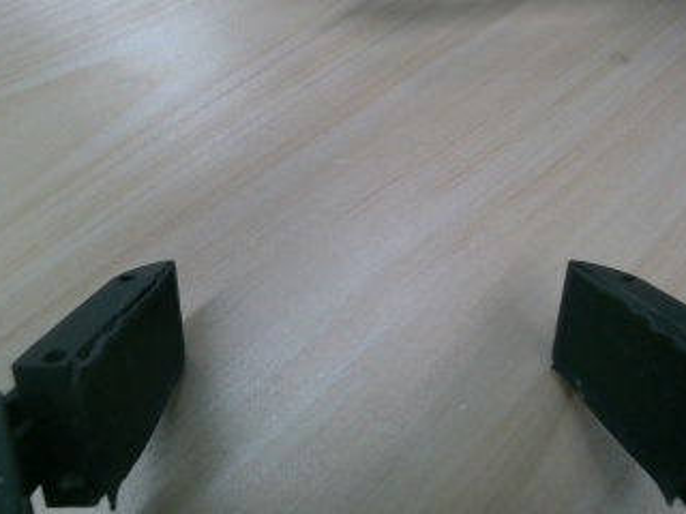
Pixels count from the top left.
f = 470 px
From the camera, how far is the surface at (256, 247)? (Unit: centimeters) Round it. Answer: 11
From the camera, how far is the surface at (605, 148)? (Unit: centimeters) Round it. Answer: 13
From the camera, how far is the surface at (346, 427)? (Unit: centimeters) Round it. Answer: 9
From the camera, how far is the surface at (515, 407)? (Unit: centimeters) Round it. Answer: 10
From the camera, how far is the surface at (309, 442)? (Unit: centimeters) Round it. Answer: 9
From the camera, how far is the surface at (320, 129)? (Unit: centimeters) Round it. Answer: 13
